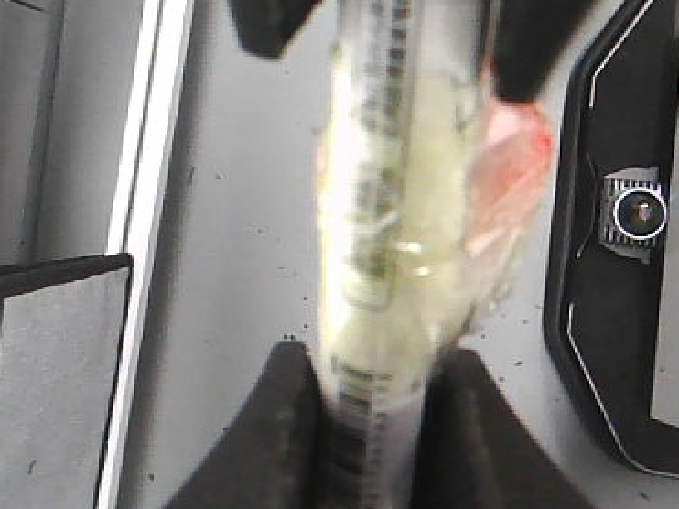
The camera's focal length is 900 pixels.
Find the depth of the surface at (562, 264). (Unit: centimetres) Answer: roughly 94.4cm
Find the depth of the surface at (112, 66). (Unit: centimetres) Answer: roughly 104.4cm
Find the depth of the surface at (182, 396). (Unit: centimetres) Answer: roughly 107.3cm
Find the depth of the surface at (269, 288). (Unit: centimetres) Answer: roughly 105.0cm
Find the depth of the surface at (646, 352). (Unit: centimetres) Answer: roughly 87.7cm
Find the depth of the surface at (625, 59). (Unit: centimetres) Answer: roughly 87.7cm
